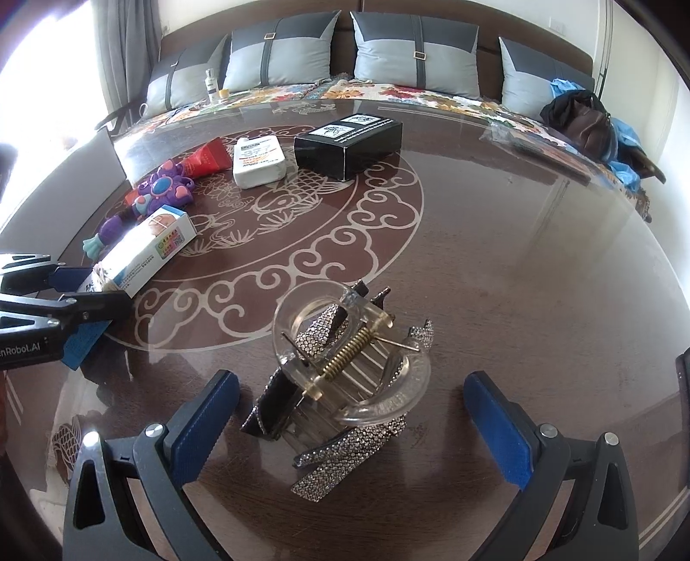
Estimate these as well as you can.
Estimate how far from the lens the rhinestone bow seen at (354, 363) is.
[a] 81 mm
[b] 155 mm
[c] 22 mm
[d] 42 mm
a

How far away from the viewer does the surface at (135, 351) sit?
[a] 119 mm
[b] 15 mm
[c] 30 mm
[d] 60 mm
a

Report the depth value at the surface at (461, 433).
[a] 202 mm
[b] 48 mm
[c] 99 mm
c

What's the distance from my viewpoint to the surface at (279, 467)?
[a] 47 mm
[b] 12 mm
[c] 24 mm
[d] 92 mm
d

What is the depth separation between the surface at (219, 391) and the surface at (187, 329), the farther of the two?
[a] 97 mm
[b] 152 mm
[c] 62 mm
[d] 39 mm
d

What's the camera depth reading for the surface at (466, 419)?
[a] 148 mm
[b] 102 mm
b

